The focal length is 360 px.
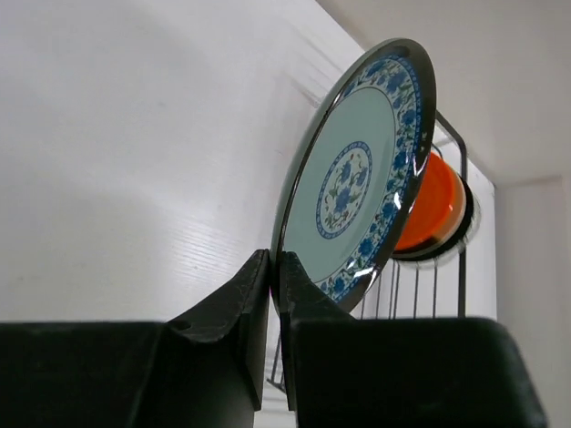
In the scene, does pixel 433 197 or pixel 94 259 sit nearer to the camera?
pixel 94 259

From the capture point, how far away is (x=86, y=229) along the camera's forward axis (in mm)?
287

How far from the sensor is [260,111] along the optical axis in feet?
1.421

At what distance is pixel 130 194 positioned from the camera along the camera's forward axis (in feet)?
1.036

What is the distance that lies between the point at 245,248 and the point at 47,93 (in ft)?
0.733

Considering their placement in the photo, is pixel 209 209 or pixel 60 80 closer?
pixel 60 80

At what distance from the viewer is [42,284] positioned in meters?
0.262

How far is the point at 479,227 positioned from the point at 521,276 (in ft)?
0.559

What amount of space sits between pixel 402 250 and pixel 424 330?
1.415 feet

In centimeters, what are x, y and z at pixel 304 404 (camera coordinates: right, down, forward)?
(0.2, 1.6, 3.0)

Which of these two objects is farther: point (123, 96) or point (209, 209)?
point (209, 209)

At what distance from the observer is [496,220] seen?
0.939 m

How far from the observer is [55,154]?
0.924 ft

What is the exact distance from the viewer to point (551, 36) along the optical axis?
54.4 cm

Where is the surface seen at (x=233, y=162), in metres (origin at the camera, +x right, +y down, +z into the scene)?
(-0.057, -0.057, 0.395)

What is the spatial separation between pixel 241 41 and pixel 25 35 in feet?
0.734

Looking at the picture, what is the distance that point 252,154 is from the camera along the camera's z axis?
415 mm

